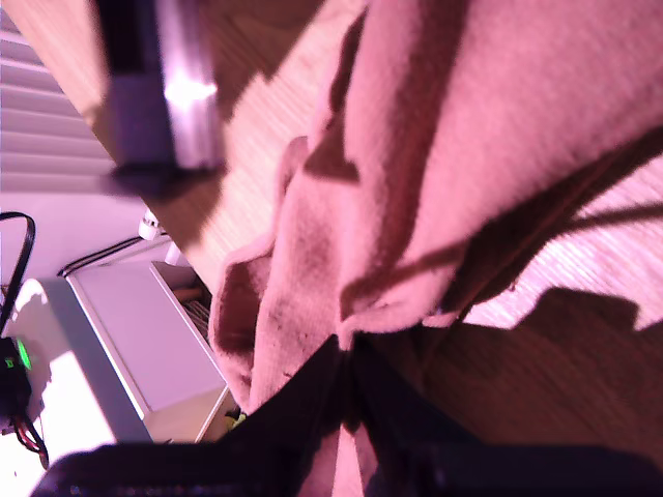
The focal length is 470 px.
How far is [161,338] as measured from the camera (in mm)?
1038

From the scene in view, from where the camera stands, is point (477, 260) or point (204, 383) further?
point (204, 383)

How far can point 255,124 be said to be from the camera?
180mm

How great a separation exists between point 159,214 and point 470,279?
0.532 ft

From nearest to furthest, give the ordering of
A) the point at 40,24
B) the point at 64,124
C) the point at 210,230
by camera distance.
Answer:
the point at 210,230
the point at 40,24
the point at 64,124

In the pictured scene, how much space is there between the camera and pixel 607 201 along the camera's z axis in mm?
108

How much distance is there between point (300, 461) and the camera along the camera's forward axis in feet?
0.235

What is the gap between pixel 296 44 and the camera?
16.3 cm

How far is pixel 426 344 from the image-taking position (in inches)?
5.28

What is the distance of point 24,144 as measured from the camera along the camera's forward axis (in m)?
0.813

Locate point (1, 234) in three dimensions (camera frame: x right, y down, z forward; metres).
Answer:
(-0.677, -0.033, 0.944)

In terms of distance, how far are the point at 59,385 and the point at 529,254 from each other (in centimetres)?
33.1

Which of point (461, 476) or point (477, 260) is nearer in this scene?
point (461, 476)

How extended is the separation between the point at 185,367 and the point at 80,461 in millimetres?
993

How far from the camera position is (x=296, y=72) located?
0.165 metres

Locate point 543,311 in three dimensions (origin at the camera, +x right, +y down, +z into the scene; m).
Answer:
(0.051, 0.015, 0.118)

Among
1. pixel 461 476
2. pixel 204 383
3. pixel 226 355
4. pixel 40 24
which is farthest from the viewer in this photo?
pixel 204 383

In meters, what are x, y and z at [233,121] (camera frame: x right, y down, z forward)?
(-0.042, -0.052, 0.188)

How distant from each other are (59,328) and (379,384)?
309mm

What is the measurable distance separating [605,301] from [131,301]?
3.800ft

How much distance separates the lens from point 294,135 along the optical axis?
0.548 ft

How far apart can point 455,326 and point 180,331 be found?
1.033m

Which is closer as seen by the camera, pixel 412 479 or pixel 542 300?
pixel 412 479
